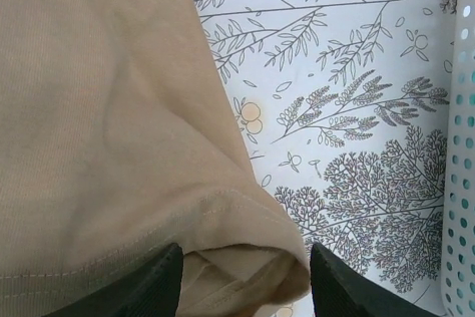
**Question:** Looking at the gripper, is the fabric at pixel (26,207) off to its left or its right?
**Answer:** That's left.

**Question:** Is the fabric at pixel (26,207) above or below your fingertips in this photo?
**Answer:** In the photo, the fabric at pixel (26,207) is above the fingertips.

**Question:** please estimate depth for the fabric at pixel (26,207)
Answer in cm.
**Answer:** I'd say 11.7 centimetres.

